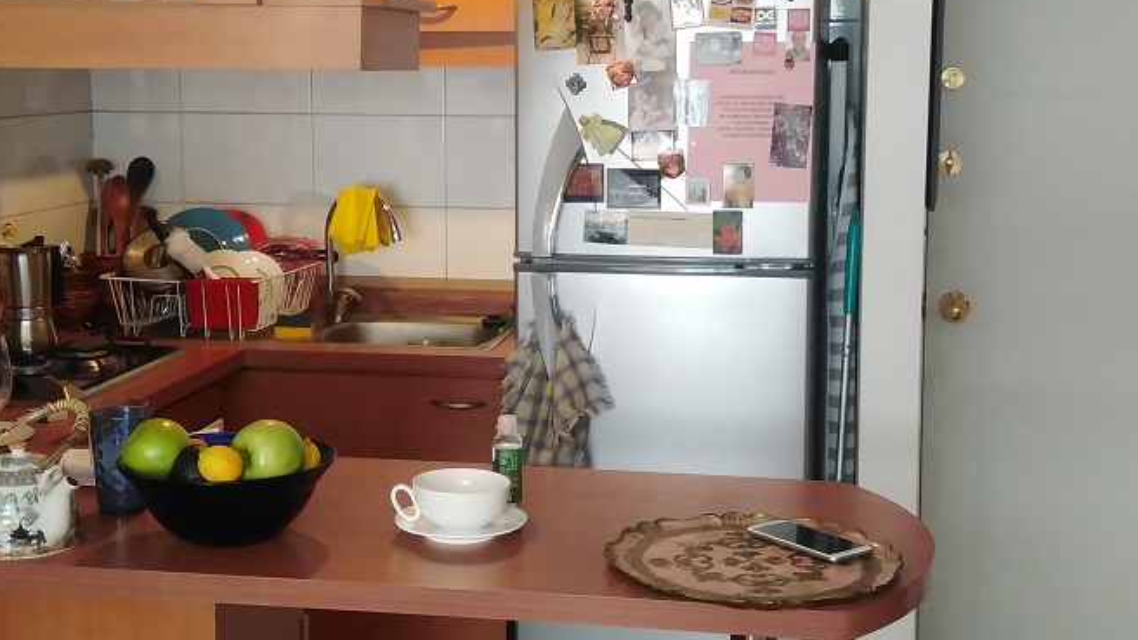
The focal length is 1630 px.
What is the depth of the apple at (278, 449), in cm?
186.0
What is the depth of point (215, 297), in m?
3.310
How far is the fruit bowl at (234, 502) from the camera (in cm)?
187.8
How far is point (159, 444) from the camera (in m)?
1.837
